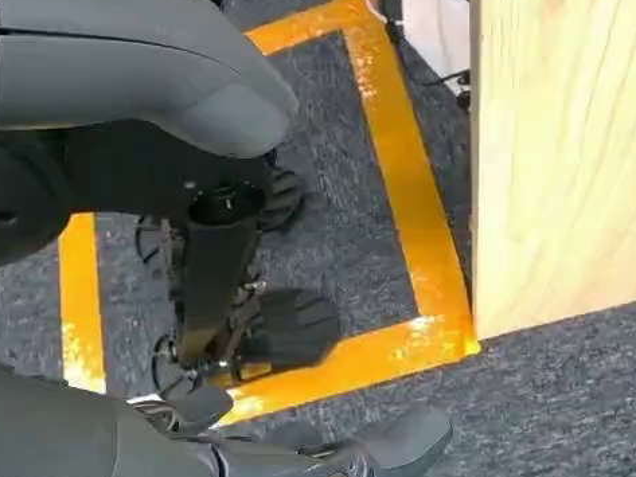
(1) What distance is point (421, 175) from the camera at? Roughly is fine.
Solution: Roughly 79 cm
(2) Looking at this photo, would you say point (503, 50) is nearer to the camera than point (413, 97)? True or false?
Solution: True
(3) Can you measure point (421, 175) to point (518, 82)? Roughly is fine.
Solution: Roughly 50 cm
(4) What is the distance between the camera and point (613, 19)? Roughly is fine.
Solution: Roughly 26 cm
